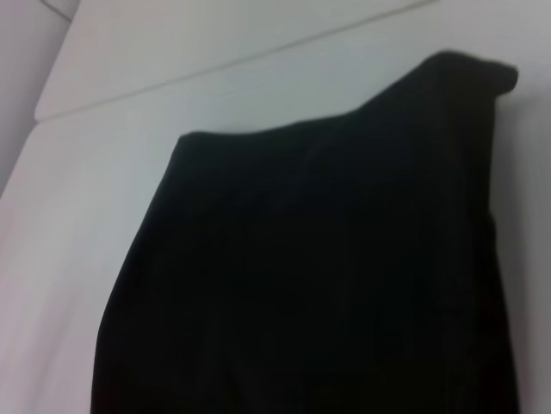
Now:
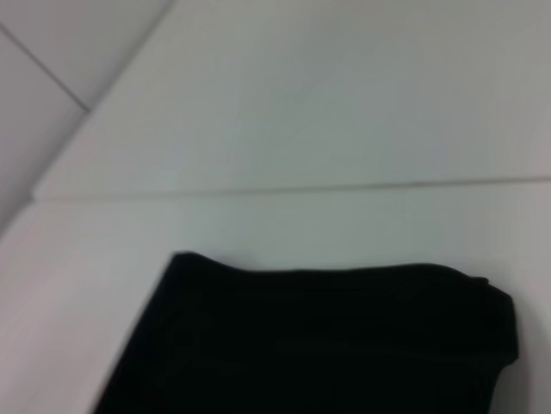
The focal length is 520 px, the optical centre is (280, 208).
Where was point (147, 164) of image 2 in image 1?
[137, 56]
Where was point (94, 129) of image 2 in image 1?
[79, 36]
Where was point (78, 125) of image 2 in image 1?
[64, 36]
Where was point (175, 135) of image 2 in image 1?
[158, 20]
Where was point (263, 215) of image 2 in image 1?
[258, 77]
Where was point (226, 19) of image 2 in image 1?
out of view
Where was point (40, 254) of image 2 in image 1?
[56, 168]
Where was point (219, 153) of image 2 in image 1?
[205, 25]
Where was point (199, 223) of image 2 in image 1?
[197, 102]
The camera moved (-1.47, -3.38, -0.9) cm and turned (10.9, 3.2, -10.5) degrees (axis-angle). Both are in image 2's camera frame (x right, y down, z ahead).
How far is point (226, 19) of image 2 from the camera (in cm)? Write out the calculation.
In image 1: out of view, so can't triangulate
Estimated depth: about 76.3 cm
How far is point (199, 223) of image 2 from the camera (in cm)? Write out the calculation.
In image 1: (197, 102)
Lens distortion: small
With the camera's turn undone = (197, 102) rotated by (-10.9, -3.2, 10.5) degrees = (181, 186)
Shift in y = 186 - 223 = -37 px
Pixels from centre = 186 - 208 = -22 px
Depth = (focal length * move down - pixels from centre * move ahead) / shift = (520 * (-3.38) - (-22) * (-0.9)) / (-37) = (-1757.6 - 19.8) / (-37) = -1777.4 / (-37) = 48.0 cm
